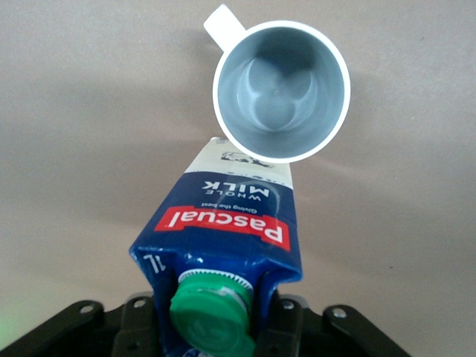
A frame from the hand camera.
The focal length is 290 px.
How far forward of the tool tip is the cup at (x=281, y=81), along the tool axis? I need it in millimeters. 105 millimetres
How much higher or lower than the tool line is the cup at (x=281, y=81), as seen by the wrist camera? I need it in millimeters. 143 millimetres up
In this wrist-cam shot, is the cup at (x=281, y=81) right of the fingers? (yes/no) Yes
